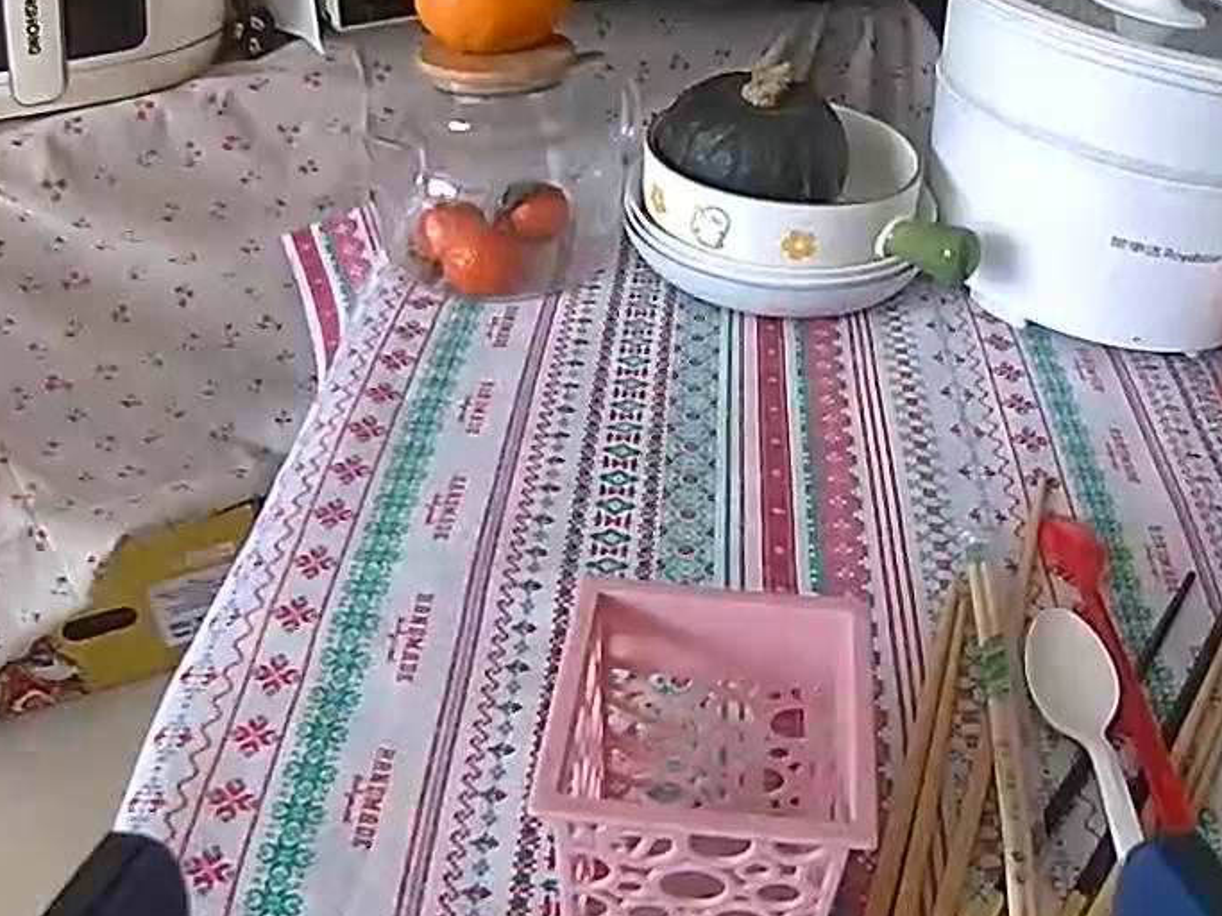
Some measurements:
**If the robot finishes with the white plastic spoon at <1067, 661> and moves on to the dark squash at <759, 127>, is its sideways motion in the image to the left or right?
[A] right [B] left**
[B]

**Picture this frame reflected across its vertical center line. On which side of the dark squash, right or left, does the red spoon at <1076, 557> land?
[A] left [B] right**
[A]

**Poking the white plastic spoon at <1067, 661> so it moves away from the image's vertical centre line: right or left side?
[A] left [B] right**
[A]

